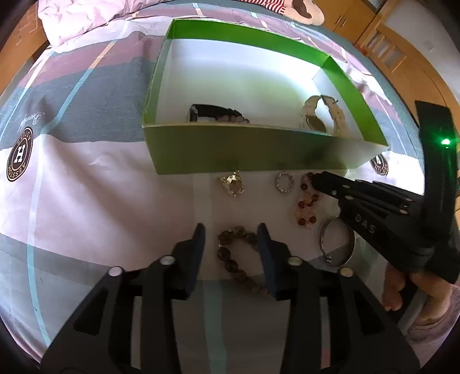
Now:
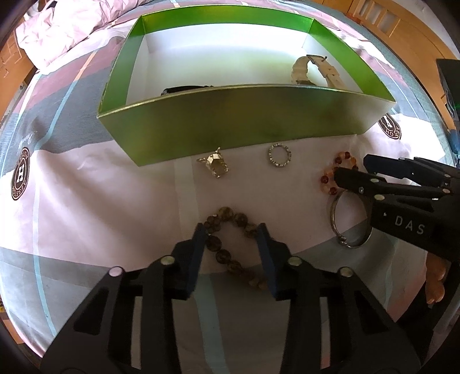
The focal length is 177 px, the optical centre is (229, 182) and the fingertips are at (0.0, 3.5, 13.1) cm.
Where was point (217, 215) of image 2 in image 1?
[232, 232]
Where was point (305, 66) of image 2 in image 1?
[315, 102]
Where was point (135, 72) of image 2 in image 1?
[163, 79]
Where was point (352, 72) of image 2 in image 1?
[354, 111]
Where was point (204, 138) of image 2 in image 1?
[224, 161]
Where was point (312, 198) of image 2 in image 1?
[307, 221]
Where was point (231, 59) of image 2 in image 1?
[248, 83]
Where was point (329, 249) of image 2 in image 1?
[317, 264]
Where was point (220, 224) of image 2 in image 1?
[233, 239]
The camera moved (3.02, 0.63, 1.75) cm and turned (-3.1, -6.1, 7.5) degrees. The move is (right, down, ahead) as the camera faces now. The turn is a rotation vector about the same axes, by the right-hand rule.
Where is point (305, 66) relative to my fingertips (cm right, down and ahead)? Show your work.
In image 1: (315, 102)
Lens distortion: too large to triangulate
Estimated depth: about 16.7 cm
Right of the camera: about 9.2 cm
Down from the camera: about -14.3 cm
Offset = (right, down, depth) - fingertips = (9.2, -14.3, 16.7) - (0.0, 3.5, 13.1) = (9.2, -17.8, 3.6) cm
Would the fingertips close on that exact spot? no
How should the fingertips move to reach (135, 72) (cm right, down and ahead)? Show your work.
In image 1: (163, 79)
Lens distortion: too large to triangulate
Estimated depth: about 14.2 cm
Right of the camera: about -10.1 cm
Down from the camera: about -11.9 cm
Offset = (right, down, depth) - fingertips = (-10.1, -11.9, 14.2) - (0.0, 3.5, 13.1) = (-10.1, -15.4, 1.1) cm
Would the fingertips close on that exact spot? no
